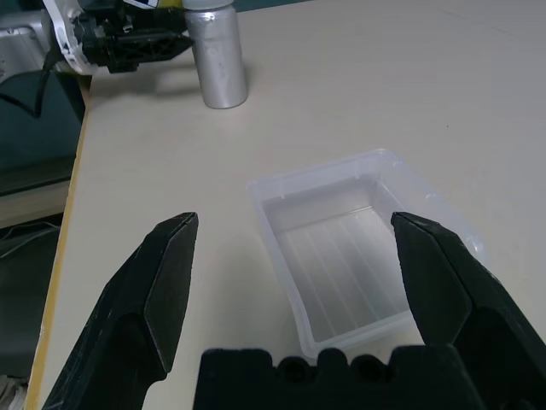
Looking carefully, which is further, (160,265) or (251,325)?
(251,325)

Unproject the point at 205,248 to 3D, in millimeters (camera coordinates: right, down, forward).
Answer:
(-45, 31, 241)

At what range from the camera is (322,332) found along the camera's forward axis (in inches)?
7.33

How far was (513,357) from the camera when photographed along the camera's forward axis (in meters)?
0.068

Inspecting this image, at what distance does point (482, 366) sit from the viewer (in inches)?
3.01

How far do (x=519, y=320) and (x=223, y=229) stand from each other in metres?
0.202

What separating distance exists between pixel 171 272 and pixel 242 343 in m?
0.113

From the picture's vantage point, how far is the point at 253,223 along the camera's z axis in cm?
25.6

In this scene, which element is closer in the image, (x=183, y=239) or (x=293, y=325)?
(x=183, y=239)

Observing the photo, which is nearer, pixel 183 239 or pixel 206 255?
pixel 183 239

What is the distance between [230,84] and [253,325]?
0.884 feet

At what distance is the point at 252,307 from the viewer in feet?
0.668

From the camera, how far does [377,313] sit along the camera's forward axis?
190 millimetres

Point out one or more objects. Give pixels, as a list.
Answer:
- box (358, 248)

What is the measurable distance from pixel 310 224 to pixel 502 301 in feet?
0.560

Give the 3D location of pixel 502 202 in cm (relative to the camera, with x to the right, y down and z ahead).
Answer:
(17.0, -0.1, 24.0)

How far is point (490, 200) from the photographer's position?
0.794 ft

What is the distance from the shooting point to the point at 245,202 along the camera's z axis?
0.897 feet
